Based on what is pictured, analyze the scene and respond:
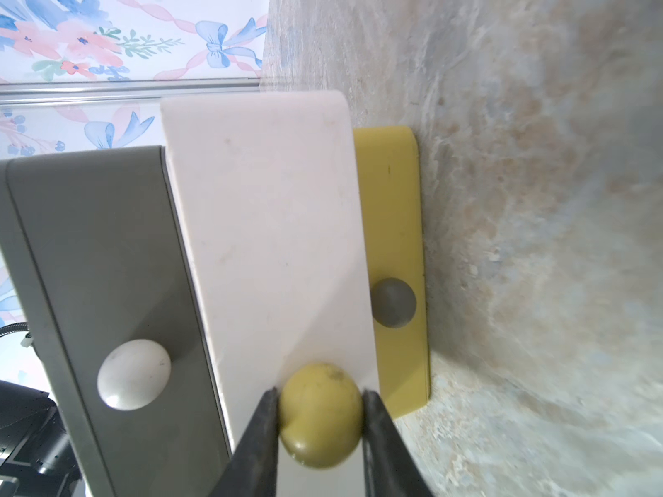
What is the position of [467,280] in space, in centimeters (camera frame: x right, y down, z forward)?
(7.8, 1.7, 16.0)

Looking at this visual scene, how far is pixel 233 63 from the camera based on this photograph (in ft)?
2.111

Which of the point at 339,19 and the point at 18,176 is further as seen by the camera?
the point at 339,19

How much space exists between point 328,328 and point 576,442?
4.61 inches

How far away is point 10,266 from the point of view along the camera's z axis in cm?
12.1

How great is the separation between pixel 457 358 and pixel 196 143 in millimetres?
183

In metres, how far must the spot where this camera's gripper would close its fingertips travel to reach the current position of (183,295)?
0.094

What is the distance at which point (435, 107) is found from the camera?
0.161 meters

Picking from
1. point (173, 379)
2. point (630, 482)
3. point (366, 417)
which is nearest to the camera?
point (366, 417)

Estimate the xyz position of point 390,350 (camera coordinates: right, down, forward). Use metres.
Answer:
(0.039, 0.063, 0.185)

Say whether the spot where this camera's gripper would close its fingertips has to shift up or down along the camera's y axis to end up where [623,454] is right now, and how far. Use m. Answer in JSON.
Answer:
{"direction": "down", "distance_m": 0.020}

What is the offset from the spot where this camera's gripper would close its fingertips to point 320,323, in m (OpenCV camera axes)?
(-0.004, -0.025, 0.008)

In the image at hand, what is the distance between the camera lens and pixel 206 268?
3.53 inches

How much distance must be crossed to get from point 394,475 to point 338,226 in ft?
0.224

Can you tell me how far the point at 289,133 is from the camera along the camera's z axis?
0.303 feet

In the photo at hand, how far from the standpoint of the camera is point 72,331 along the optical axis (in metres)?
0.130

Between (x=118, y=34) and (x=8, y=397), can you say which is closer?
(x=8, y=397)

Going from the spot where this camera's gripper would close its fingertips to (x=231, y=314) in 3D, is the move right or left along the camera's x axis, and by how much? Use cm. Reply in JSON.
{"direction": "left", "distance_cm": 3.4}

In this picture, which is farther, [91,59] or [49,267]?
[91,59]

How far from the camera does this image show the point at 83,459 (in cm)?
13.9

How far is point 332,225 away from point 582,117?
0.094 meters

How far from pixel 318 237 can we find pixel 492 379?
131mm

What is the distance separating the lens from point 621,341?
98 millimetres

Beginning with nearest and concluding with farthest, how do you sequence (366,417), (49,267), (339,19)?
(366,417) < (49,267) < (339,19)

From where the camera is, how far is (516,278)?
5.16 inches

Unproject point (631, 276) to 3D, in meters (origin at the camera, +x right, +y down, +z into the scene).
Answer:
(0.099, 0.008, 0.093)

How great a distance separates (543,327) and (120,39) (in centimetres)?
76.6
